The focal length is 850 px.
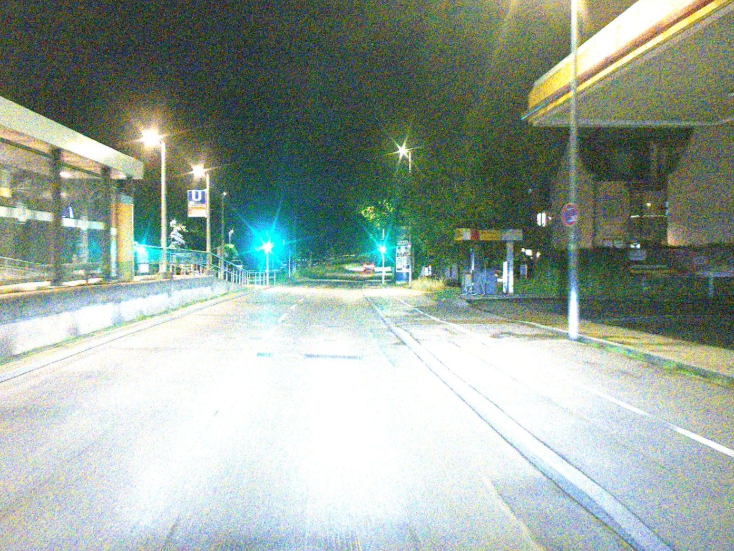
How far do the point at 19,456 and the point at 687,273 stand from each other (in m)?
29.0

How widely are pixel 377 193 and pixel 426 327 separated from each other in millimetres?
59512

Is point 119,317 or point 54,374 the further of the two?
point 119,317

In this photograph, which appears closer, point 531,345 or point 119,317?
point 531,345

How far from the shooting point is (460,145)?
36.8 metres

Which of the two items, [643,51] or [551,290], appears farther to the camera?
[551,290]

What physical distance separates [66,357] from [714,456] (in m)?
9.91

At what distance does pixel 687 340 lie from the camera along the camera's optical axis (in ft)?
54.1

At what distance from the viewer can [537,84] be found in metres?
22.4

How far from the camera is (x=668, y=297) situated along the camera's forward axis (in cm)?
3161

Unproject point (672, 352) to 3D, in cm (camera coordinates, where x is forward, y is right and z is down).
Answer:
(1427, 501, 120)

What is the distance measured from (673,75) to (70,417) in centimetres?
1349

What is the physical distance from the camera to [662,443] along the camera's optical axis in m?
7.03

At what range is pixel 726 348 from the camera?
1498cm

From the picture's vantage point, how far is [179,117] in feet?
237

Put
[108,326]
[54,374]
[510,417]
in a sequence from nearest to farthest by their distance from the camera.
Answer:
1. [510,417]
2. [54,374]
3. [108,326]

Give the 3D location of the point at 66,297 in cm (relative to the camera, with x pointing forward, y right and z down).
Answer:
(1470, -528, 37)

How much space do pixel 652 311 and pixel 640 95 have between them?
327 inches

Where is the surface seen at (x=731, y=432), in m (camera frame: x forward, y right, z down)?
(7.42, 3.10, 1.27)

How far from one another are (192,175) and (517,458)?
215ft

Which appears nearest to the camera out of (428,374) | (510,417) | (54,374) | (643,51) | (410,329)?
(510,417)

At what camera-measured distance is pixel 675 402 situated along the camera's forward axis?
9.09 meters

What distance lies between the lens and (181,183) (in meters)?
69.5
